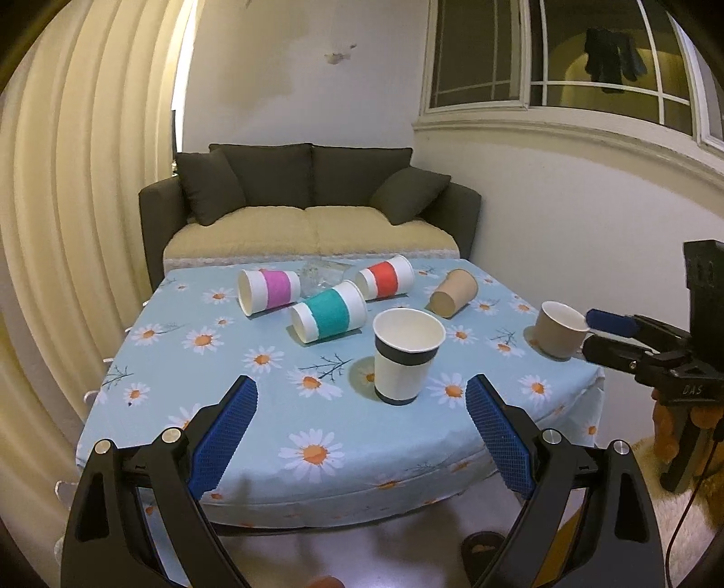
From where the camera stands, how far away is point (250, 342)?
0.363 metres

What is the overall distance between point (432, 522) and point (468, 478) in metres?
0.271

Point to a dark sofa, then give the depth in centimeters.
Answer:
[307, 203], 133.5 centimeters

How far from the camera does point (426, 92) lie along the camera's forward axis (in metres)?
1.262

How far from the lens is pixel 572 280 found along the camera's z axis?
0.676m

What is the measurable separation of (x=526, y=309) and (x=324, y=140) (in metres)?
1.351

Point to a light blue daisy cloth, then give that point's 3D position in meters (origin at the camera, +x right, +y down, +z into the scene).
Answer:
(270, 407), at (-0.099, 0.111, 0.272)

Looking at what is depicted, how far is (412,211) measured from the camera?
1.128 meters

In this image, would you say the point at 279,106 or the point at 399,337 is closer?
the point at 399,337

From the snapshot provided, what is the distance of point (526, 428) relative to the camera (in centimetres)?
7.3

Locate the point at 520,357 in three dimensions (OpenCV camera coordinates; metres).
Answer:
(0.245, 0.085, 0.383)

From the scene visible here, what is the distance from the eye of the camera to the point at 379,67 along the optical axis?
117.7 centimetres

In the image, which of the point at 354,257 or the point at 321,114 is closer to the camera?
the point at 354,257

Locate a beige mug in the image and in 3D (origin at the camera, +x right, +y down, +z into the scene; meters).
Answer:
(559,328), at (0.303, 0.039, 0.355)

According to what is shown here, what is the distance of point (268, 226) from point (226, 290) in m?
0.555

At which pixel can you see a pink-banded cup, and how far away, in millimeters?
[269, 291], 405 millimeters

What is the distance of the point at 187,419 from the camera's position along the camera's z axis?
23.3 centimetres

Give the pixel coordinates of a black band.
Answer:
[405, 357]

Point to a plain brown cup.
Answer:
(454,293)

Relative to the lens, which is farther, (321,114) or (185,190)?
(321,114)

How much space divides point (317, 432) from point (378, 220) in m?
0.984

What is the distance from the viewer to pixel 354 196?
4.426 feet

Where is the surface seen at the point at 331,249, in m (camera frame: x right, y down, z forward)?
(-0.111, -0.181, 0.931)
